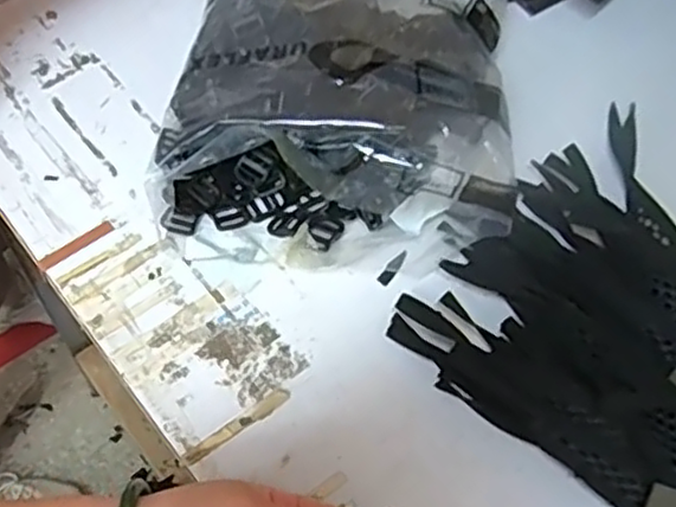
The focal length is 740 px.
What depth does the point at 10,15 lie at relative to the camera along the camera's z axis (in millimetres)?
664

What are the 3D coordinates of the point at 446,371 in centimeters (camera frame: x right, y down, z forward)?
(7.4, 8.3, 52.0)

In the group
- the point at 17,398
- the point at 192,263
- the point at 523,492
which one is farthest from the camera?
the point at 17,398

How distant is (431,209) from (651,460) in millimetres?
225

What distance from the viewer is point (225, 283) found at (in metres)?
0.549

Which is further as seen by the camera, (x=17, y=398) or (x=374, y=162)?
(x=17, y=398)

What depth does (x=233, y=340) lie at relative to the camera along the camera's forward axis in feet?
1.727

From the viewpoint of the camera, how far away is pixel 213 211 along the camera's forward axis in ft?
1.871

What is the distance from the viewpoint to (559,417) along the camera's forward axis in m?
0.482

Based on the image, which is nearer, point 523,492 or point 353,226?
point 523,492

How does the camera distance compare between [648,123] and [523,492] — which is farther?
[648,123]

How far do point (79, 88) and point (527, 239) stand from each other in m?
0.388

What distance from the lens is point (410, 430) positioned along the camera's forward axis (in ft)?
1.661

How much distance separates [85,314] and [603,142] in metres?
0.434

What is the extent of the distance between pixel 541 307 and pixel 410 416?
0.398ft

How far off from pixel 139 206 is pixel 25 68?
0.586 ft

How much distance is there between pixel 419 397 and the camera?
1.696ft

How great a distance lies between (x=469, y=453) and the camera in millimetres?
503

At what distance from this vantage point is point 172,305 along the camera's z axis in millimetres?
535

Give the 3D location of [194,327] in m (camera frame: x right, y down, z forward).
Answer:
(-0.104, 0.054, 0.528)

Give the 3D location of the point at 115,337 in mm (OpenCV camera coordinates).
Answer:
(-160, 60, 517)

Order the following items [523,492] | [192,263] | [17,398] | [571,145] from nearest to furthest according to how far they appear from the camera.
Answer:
[523,492]
[192,263]
[571,145]
[17,398]

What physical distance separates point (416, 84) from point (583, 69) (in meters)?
0.192
